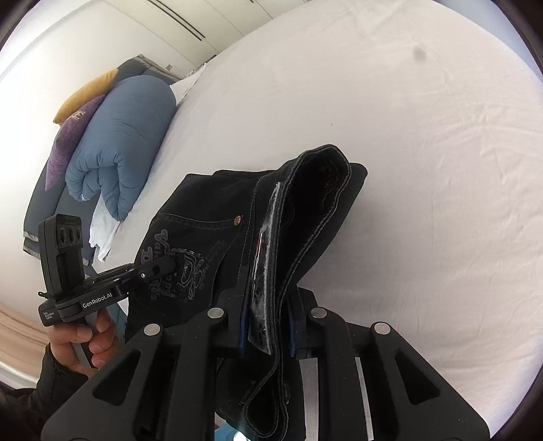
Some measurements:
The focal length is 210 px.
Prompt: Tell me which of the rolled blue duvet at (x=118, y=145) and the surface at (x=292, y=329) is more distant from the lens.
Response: The rolled blue duvet at (x=118, y=145).

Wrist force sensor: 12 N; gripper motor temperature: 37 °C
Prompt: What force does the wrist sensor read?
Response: 12 N

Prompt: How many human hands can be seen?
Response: One hand

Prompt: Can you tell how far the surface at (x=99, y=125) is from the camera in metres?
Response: 0.631 m.

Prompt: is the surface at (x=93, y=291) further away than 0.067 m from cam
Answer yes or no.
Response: Yes.

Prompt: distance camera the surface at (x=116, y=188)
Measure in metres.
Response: 0.821 m.

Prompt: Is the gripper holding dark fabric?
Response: Yes, it is.

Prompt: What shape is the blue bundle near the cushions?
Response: It is a thick, rounded roll, like a fat cylinder.

